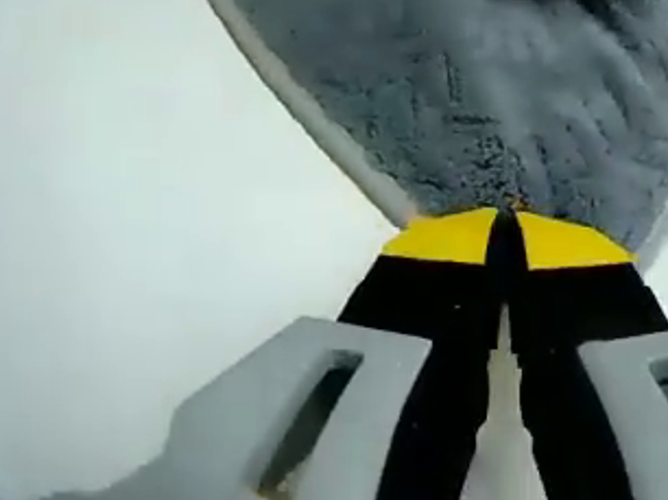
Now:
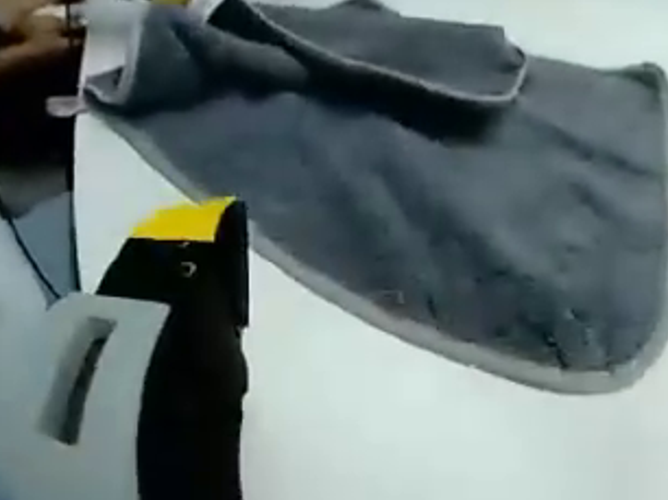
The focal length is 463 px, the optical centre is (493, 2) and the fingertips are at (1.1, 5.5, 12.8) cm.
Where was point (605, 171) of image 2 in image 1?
[646, 70]
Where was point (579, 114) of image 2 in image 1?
[645, 13]
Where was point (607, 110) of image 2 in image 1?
out of view
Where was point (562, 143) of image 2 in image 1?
[611, 27]
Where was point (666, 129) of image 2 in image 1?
out of view
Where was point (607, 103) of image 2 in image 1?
out of view
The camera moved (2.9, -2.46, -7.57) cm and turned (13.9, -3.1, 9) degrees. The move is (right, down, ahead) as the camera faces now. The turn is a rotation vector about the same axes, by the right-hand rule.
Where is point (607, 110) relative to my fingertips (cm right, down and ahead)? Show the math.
In image 1: out of view, so can't triangulate
Estimated depth ≈ 33.4 cm
Right of the camera ≈ 8.6 cm
Down from the camera ≈ 8.1 cm
From the fingertips = (right, down, depth) - fingertips = (8.6, 8.1, 33.4) - (1.1, 5.5, 12.8) = (7.5, 2.6, 20.6) cm
Is that point where the fingertips would close? no
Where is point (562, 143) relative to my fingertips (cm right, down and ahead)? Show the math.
In image 1: (611, 27)
Lens distortion: small
With the camera's turn undone = (611, 27) rotated by (-13.9, 3.1, -9) degrees = (655, 122)
Parallax in x = 655 - 562 = 93 px
Pixels from centre = 655 - 493 = 162 px
Depth = (focal length × move right - pixels from centre × move ahead) / parallax = (463 × 2.9 - 162 × (-7.57)) / 93 = (1342.7 - (-1226.34)) / 93 = 2569.04 / 93 = 27.6 cm
Right of the camera ≈ 4.3 cm
Down from the camera ≈ 8.8 cm
From the fingertips = (right, down, depth) - fingertips = (4.3, 8.8, 27.6) - (1.1, 5.5, 12.8) = (3.2, 3.3, 14.8) cm
Is that point where the fingertips would close? no
